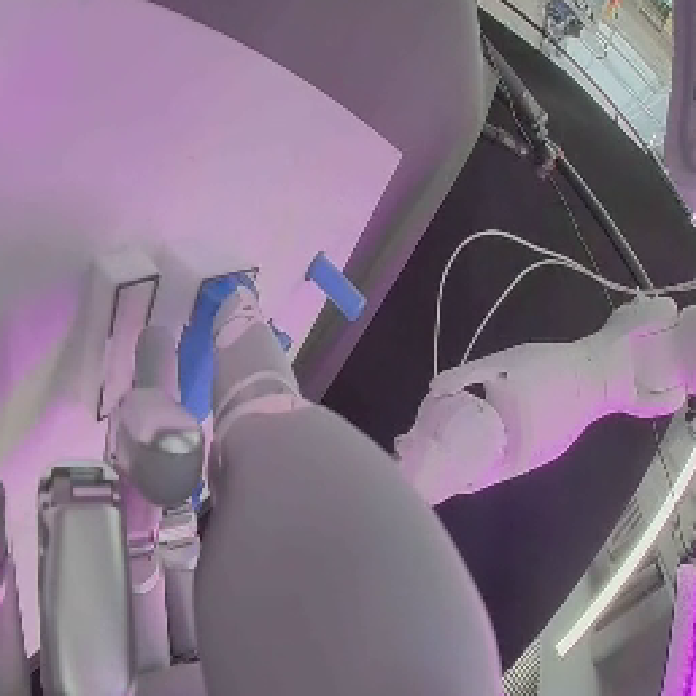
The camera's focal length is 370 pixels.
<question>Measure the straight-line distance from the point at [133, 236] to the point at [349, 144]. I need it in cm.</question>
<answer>14.9 centimetres</answer>
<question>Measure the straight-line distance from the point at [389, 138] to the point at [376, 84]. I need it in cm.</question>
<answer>6.8 centimetres</answer>
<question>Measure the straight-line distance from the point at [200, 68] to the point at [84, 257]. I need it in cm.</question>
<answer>5.9 centimetres</answer>
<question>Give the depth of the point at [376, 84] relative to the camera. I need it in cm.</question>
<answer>20.7 centimetres</answer>
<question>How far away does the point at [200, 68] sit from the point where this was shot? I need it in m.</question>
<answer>0.096 metres</answer>
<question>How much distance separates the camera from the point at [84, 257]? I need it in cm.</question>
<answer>9.0 centimetres</answer>
